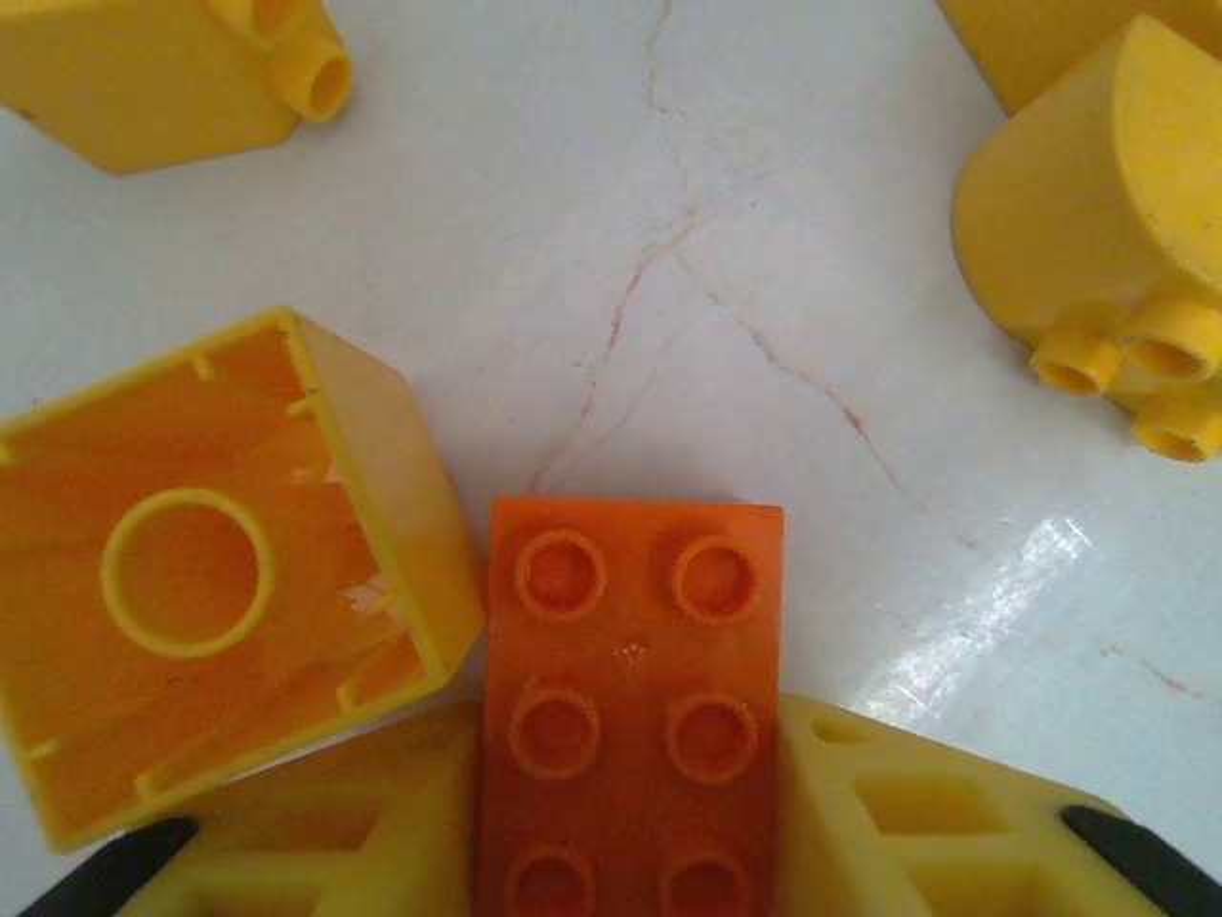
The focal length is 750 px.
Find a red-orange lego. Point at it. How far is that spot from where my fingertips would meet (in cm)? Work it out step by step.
Where the fingertips would meet: at (624, 736), depth ≈ 9.4 cm
Red-orange lego: at (634, 612), depth ≈ 7.9 cm
Forward = object depth − fingertip depth = 7.9 − 9.4 = -1.5 cm
Right of the fingertips ≈ 0.1 cm
Down from the fingertips ≈ -1.9 cm
Straight-line distance = √(forward² + right² + down²) = √((-1.5)² + 0.1² + (-1.9)²) = 2.4 cm
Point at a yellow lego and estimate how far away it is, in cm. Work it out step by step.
Location: (222, 581)
Opposite edges: (127, 373), (287, 751)
Size in the image = √((287 − 127)² + (751 − 373)²) = 410 px
Actual size ≈ 3.1 cm
Depth = focal length × actual size ÷ size in the image = 750 × 3.1 ÷ 410 = 5.7 cm
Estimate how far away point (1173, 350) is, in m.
0.081
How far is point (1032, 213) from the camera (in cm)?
8.7
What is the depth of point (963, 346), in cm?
10.3
